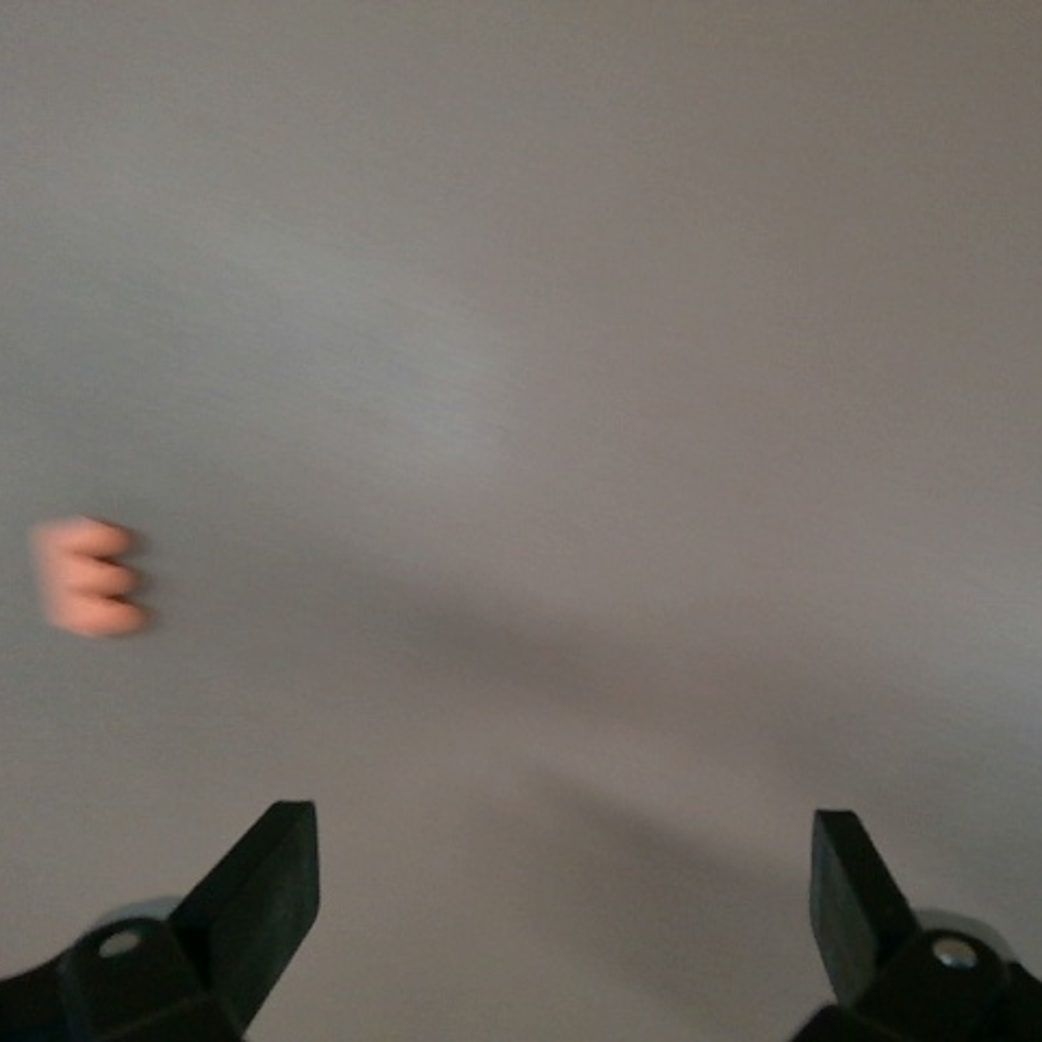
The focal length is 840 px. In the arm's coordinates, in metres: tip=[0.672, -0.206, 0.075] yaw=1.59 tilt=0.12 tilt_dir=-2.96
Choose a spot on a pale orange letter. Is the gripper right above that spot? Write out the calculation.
Pale orange letter: pixel (90, 576)
Where the gripper would land: (589, 754)
Error right in the image ~ -0.145 m
Error up in the image ~ 0.055 m
Image right, in the arm's axes = (cos(yaw), sin(yaw)) = (cos(1.59), sin(1.59)) = (-0.019, 1.000)
Image up, in the arm's axes = (-sin(yaw), cos(yaw)) = (-1.000, -0.019)
Move = error right * image right + error up * image up = -0.145 * (-0.019, 1.000) + 0.055 * (-1.000, -0.019) = (-0.052, -0.146) m
Goal = tip + move = (0.672, -0.206) + (-0.052, -0.146) = (0.620, -0.352) m
Distance to move = sqrt((-0.052)**2 + (-0.146)**2) = 0.155 m
Lined up (within 0.02 m)? 0.155 >= 0.02, so no
